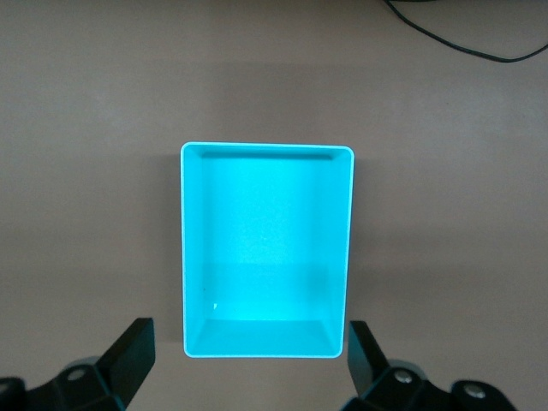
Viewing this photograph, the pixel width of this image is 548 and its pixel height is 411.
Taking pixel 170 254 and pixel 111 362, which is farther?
pixel 170 254

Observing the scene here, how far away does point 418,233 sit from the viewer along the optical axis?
1.892 feet

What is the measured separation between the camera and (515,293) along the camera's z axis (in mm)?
594

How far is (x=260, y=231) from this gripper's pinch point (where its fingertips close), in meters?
0.402

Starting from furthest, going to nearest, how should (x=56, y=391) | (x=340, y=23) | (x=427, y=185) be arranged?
1. (x=427, y=185)
2. (x=340, y=23)
3. (x=56, y=391)

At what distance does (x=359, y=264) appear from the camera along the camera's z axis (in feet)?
1.902

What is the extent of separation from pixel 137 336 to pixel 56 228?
1.753 ft

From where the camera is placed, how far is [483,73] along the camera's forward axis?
21.58 inches

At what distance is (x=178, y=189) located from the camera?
21.98 inches

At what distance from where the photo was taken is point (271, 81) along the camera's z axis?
1.774ft

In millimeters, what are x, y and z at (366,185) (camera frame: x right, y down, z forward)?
(153, -37, 565)

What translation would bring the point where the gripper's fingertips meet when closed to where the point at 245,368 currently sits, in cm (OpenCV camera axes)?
(-4.5, 23.3, 43.3)

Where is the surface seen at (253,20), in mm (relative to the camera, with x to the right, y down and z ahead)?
(-36, -300, 529)

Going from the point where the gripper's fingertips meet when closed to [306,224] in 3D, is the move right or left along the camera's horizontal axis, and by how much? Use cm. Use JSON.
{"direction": "right", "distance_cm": 6.2}

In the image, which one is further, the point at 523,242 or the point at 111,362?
the point at 523,242

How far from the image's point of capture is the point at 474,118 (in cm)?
55.7

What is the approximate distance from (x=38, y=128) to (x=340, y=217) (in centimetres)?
51.1

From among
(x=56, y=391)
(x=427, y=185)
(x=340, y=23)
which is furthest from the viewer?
(x=427, y=185)

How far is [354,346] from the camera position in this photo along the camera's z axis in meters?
0.136

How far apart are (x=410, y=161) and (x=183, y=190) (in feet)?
1.232

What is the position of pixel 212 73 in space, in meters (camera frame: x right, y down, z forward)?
(-0.103, -0.217, 0.537)

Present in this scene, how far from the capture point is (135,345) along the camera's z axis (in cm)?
13.0

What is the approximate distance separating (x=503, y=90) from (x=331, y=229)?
0.373 meters

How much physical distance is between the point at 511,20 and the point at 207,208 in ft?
1.933

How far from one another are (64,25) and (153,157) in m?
0.248

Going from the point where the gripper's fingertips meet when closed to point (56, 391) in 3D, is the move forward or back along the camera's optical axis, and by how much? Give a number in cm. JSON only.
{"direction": "back", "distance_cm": 6.5}

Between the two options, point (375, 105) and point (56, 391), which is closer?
point (56, 391)
